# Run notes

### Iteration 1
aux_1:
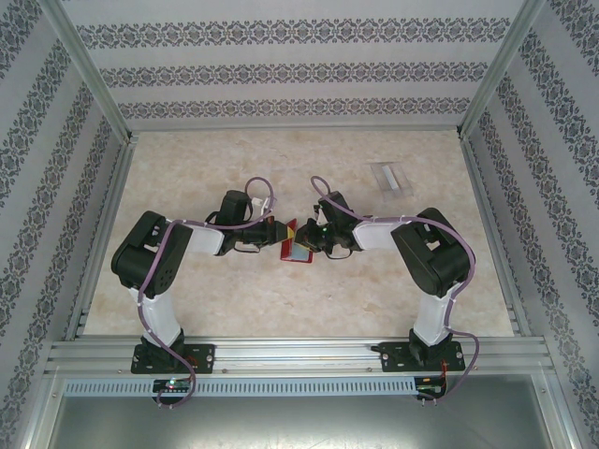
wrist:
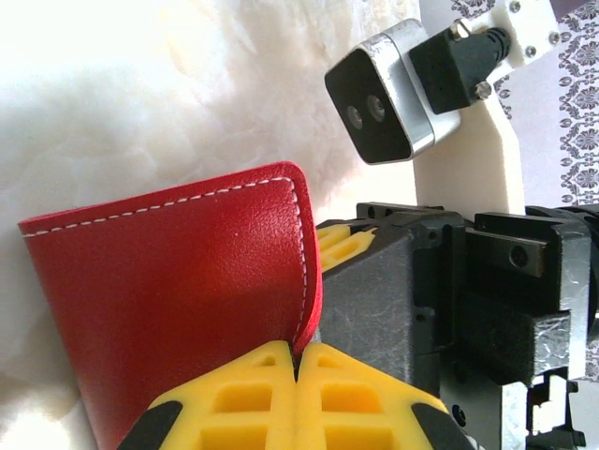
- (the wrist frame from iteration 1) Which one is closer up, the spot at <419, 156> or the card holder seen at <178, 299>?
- Going with the card holder seen at <178, 299>.

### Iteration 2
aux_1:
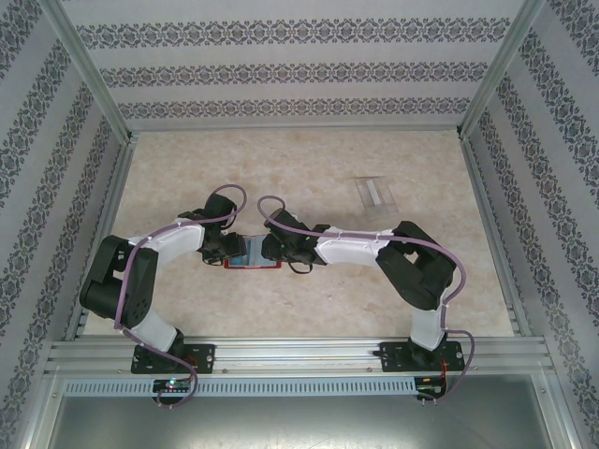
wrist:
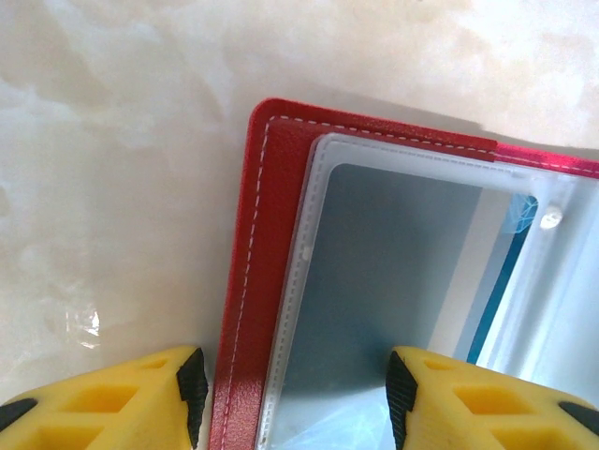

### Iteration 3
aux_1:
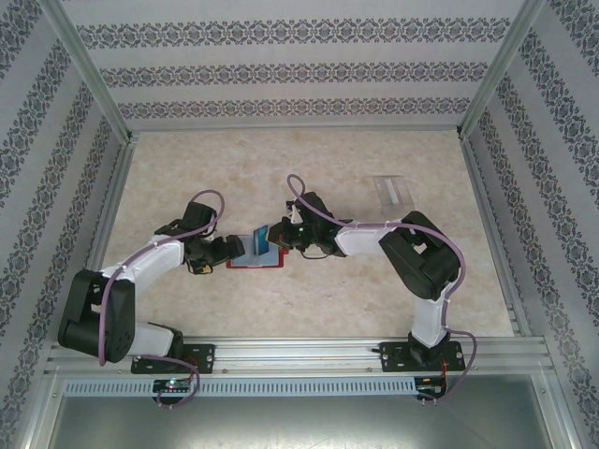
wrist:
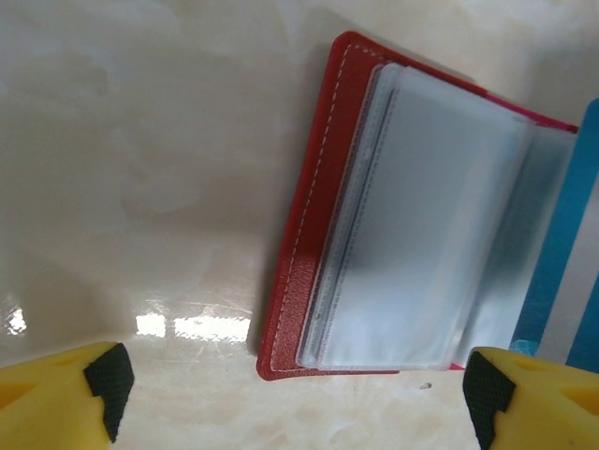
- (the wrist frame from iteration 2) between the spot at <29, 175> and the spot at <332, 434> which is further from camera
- Probably the spot at <332, 434>.
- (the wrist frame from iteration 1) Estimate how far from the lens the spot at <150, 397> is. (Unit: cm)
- Maybe 9.2 cm.
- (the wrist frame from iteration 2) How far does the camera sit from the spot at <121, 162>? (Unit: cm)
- Maybe 7.6 cm.
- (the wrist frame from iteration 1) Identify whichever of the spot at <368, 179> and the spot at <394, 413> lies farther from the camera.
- Farther: the spot at <368, 179>
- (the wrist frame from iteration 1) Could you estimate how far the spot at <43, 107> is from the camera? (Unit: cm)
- It's 9.3 cm away.
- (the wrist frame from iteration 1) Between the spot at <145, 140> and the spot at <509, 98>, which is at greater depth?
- The farther one is the spot at <509, 98>.
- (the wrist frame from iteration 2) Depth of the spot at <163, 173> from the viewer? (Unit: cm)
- The spot at <163, 173> sits about 7.8 cm away.
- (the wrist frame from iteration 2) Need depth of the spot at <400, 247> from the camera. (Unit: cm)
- 8.4 cm, roughly.
